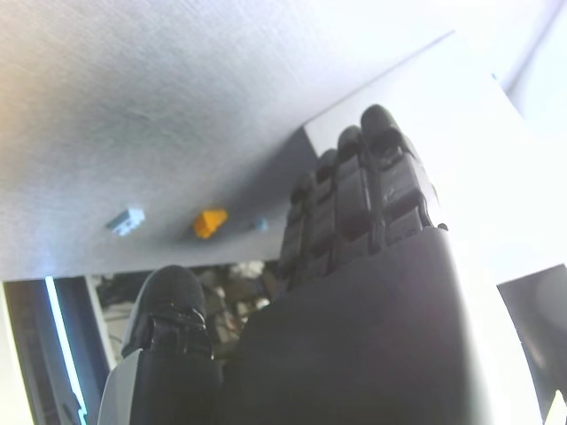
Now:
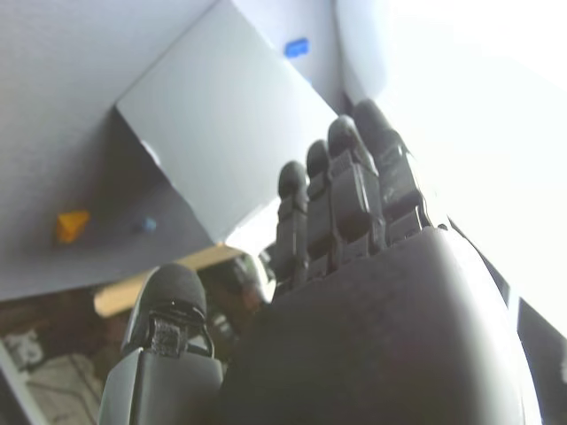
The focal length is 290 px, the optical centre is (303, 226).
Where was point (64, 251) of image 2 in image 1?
[189, 239]
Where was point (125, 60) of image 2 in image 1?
[335, 86]
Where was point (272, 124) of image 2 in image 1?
[492, 190]
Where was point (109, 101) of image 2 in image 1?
[298, 123]
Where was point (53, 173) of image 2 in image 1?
[221, 178]
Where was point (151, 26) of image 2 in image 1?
[377, 55]
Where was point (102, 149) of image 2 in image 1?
[268, 162]
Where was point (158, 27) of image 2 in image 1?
[382, 56]
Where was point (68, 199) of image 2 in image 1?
[218, 200]
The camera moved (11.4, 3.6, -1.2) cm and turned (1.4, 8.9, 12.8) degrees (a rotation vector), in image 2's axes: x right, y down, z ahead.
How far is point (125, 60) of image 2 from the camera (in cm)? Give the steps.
In image 1: (335, 86)
Lens distortion: small
Without the rotation = (335, 86) rotated by (-1.4, -8.9, -12.8) degrees = (259, 96)
Shift in x = 259 − 125 = 134 px
Pixels from centre = 259 − 303 = -44 px
Depth = (focal length × move right − pixels from centre × move ahead) ÷ shift = (290 × 11.4 − (-44) × (-1.2)) ÷ 134 = (3306 − 52.8) ÷ 134 = 3253.2 ÷ 134 = 24.3 cm
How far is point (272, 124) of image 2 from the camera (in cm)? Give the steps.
In image 1: (492, 190)
Lens distortion: small
Without the rotation = (492, 190) rotated by (-1.4, -8.9, -12.8) degrees = (423, 167)
Shift in x = 423 − 272 = 151 px
Pixels from centre = 423 − 303 = 120 px
Depth = (focal length × move right − pixels from centre × move ahead) ÷ shift = (290 × 11.4 − 120 × (-1.2)) ÷ 151 = (3306 − (-144)) ÷ 151 = 3450 ÷ 151 = 22.8 cm
